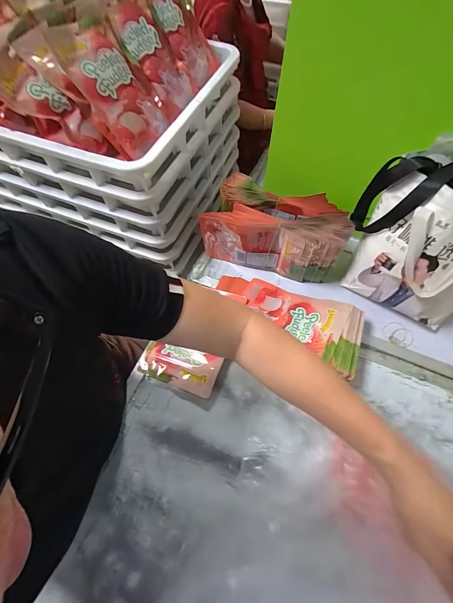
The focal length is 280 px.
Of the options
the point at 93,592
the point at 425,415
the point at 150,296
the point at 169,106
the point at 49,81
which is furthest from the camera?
the point at 169,106

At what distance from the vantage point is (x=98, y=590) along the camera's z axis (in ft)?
1.31

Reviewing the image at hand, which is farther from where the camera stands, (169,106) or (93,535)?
(169,106)

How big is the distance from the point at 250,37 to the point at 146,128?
0.54 metres

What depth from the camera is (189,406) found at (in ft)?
1.74

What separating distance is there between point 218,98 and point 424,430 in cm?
80.6

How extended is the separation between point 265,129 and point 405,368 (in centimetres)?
82.9

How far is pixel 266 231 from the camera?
557 millimetres

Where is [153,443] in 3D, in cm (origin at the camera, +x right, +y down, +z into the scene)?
(-12.7, 24.9, 49.6)

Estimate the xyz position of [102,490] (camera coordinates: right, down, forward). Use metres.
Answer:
(-0.198, 0.304, 0.456)

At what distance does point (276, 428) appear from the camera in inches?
19.75

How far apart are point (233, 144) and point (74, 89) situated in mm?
485

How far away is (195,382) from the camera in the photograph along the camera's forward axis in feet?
1.76

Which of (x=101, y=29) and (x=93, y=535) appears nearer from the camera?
(x=93, y=535)

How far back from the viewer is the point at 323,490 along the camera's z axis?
43.1cm

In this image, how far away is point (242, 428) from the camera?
508 millimetres

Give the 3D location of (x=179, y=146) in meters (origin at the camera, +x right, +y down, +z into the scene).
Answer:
(-0.097, -0.318, 0.589)

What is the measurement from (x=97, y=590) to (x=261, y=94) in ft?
3.88

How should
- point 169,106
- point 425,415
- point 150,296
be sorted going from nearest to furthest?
point 150,296
point 425,415
point 169,106

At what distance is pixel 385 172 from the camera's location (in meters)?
0.48

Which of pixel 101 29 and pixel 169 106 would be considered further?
pixel 169 106

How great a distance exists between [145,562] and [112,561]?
48mm

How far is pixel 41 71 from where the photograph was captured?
17.84 inches
